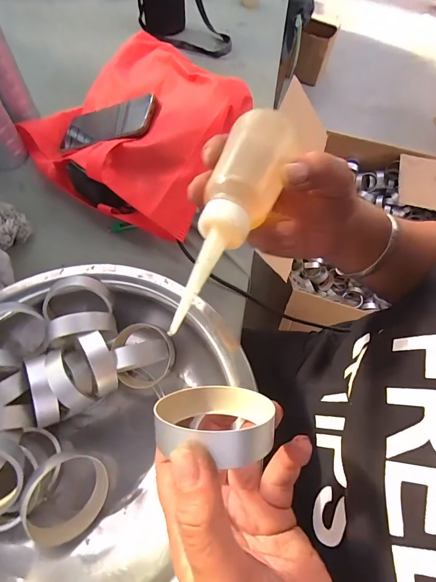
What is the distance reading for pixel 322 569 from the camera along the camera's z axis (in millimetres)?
172

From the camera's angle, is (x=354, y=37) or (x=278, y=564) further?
(x=354, y=37)

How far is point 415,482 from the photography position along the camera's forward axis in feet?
0.611

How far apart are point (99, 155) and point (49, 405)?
0.987 feet

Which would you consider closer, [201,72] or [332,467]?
[332,467]

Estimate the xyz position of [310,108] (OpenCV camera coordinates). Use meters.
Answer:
(0.277, -0.547, 0.936)

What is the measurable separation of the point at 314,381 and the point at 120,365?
0.212 meters

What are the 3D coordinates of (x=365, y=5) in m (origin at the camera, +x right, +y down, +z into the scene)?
(0.828, -1.602, 1.746)

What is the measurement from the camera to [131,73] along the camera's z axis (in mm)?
477

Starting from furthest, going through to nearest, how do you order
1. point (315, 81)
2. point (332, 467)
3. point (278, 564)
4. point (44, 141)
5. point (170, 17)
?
point (315, 81), point (170, 17), point (44, 141), point (332, 467), point (278, 564)

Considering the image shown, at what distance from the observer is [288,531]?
186 mm

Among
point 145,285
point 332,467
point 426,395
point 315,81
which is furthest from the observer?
point 315,81

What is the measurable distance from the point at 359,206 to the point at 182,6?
63.0 cm

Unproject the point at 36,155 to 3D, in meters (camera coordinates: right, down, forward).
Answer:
(-0.272, -0.203, 0.468)

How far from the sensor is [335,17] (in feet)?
5.547

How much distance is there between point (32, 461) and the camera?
0.857 ft

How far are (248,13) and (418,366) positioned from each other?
33.31 inches

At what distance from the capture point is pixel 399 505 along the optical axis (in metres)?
0.184

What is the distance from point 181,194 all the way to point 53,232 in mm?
176

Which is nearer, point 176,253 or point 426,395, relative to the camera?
point 426,395

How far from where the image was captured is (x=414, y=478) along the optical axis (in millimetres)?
188

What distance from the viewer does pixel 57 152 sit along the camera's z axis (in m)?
0.475

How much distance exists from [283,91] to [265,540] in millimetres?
1791
